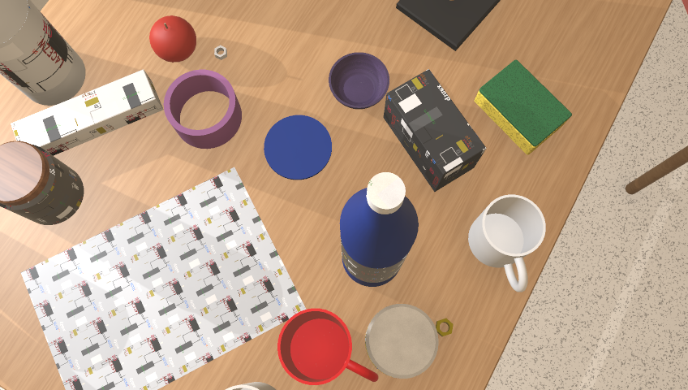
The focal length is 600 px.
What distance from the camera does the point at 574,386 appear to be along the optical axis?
135.1cm

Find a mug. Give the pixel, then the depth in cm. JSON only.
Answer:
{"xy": [317, 348], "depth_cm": 72.4}

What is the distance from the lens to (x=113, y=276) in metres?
0.753

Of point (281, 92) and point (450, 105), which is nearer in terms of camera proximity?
point (450, 105)

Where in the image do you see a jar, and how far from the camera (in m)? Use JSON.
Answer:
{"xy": [37, 184], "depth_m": 0.678}

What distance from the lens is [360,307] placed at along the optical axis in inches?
29.17

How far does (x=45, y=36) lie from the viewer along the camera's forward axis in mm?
719

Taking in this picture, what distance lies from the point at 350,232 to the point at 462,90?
35.0 centimetres

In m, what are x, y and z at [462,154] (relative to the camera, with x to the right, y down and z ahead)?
(0.141, -0.048, 0.712)

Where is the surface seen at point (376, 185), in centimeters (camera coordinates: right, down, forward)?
(2.5, -0.7, 46.9)

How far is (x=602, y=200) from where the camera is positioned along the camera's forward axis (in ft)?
4.811

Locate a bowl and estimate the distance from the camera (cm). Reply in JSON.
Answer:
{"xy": [359, 80], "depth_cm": 81.9}

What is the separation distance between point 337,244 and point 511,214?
0.222 m

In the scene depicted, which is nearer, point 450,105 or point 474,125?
point 450,105

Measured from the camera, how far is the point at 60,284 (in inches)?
29.57

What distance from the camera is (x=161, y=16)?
853 millimetres

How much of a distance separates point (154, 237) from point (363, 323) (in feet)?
0.942

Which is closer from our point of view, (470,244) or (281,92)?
(470,244)

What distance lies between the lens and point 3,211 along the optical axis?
2.551 feet

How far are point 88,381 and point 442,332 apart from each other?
1.405 ft
